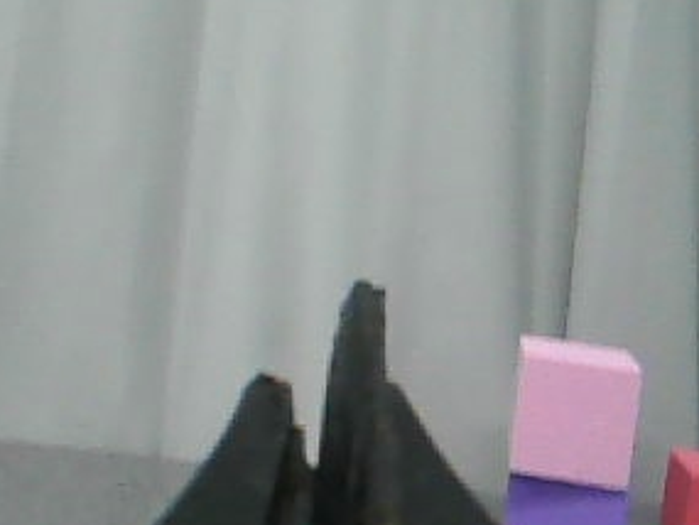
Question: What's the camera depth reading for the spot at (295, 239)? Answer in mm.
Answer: about 787mm

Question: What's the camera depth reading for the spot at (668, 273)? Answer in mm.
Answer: about 795mm

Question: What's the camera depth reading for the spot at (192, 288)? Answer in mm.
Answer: about 786mm

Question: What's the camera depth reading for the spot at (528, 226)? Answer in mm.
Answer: about 803mm

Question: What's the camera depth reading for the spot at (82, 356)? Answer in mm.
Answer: about 778mm

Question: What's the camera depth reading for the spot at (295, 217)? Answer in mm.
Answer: about 786mm

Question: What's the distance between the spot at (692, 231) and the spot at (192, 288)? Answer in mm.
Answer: about 332mm

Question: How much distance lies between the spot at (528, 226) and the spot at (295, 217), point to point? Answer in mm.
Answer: about 156mm

